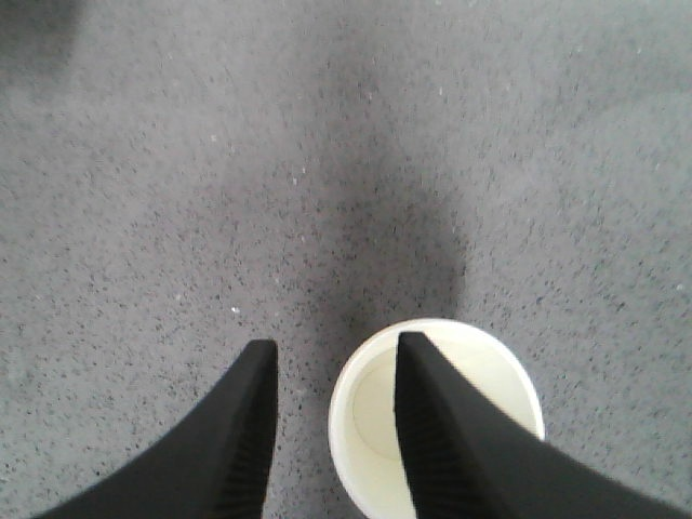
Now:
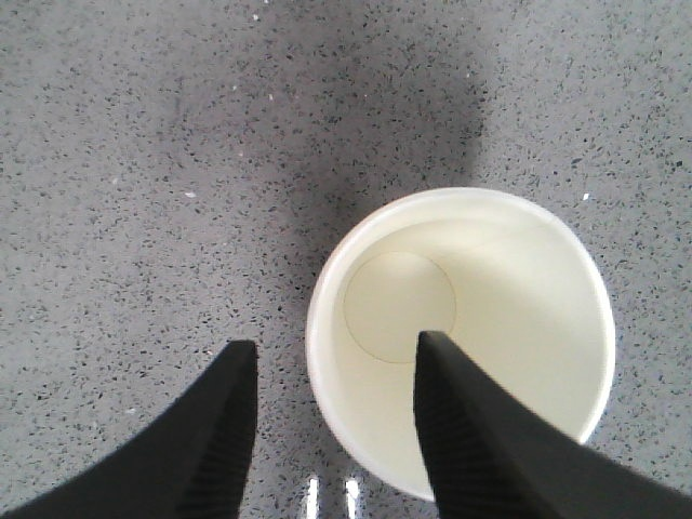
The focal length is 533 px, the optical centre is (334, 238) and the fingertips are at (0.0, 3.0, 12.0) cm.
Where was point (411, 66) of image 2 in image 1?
[410, 220]
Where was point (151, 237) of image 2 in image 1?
[202, 343]
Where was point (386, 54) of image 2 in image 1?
[391, 211]
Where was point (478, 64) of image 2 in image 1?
[461, 221]
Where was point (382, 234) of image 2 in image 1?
[385, 348]
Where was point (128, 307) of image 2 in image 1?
[178, 400]
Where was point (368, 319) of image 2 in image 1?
[371, 419]
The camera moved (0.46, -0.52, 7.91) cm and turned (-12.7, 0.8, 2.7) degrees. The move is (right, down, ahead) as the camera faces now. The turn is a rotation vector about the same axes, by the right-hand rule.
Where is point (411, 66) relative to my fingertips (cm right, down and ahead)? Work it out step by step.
Match in image 1: (410, 220)
Lens distortion: small
With the camera's turn undone = (410, 220) rotated by (12.7, -0.8, -2.7) degrees = (401, 95)
Parallax in y = 95 - 66 = 29 px
Pixels from centre = 95 - 238 = -143 px
Depth = (focal length * move down - pixels from centre * move ahead) / parallax = (533 * (-0.52) - (-143) * 7.91) / 29 = (-277.16 - (-1131.13)) / 29 = 853.97 / 29 = 29.4 cm
Right of the camera = (x - centre x) * depth / focal length = (411 - 334) * 29.4 / 533 = 4.2 cm
Down from the camera = (y - centre y) * depth / focal length = (66 - 238) * 29.4 / 533 = -9.5 cm
Offset = (right, down, depth) - fingertips = (4.2, -9.5, 29.4) - (0.0, 3.0, 12.0) = (4.2, -12.5, 17.4) cm
Would closing now pinch that exact spot? no
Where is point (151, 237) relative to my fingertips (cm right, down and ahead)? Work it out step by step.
Match in image 1: (202, 343)
Lens distortion: small
With the camera's turn undone = (202, 343) rotated by (12.7, -0.8, -2.7) degrees = (199, 230)
Parallax in x = 199 - 151 = 48 px
Pixels from centre = 199 - 334 = -135 px
Depth = (focal length * move right - pixels from centre * move ahead) / parallax = (533 * 0.46 - (-135) * 7.91) / 48 = (245.18 - (-1067.85)) / 48 = 1313.03 / 48 = 27.4 cm
Right of the camera = (x - centre x) * depth / focal length = (151 - 334) * 27.4 / 533 = -9.4 cm
Down from the camera = (y - centre y) * depth / focal length = (237 - 238) * 27.4 / 533 = -0.1 cm
Offset = (right, down, depth) - fingertips = (-9.4, -0.1, 27.4) - (0.0, 3.0, 12.0) = (-9.4, -3.1, 15.4) cm
Would closing now pinch that exact spot? no
